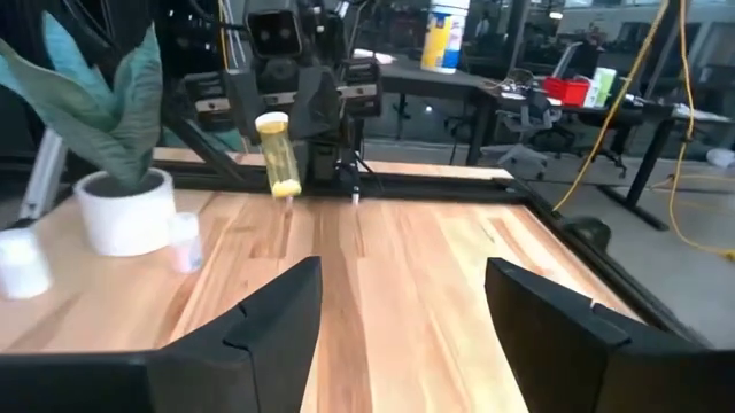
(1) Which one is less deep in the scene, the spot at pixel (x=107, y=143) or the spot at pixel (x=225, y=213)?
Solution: the spot at pixel (x=107, y=143)
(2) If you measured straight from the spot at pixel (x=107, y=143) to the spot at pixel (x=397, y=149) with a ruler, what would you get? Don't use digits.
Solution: ten feet
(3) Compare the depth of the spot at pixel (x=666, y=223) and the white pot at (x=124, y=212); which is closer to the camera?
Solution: the white pot at (x=124, y=212)
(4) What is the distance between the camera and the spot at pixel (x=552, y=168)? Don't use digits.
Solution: twelve feet
